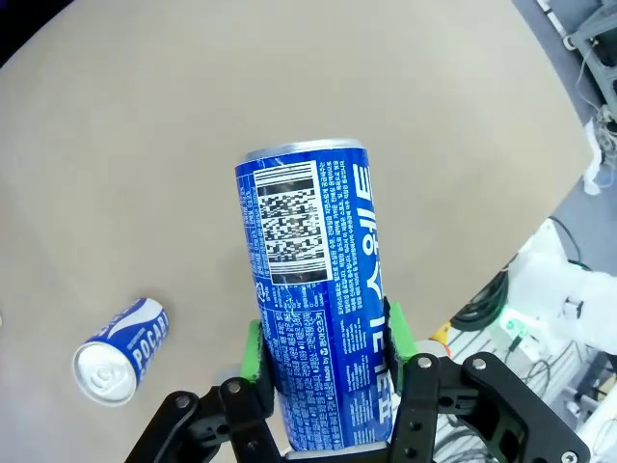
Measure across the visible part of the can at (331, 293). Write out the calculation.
Actual size ≈ 4.5 cm
Edges: (259, 304), (381, 286)
Size in pixels = √((381 - 259)² + (304 - 286)²) = 123 px
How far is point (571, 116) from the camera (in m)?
0.42
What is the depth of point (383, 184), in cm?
37.2
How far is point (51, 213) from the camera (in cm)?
30.3
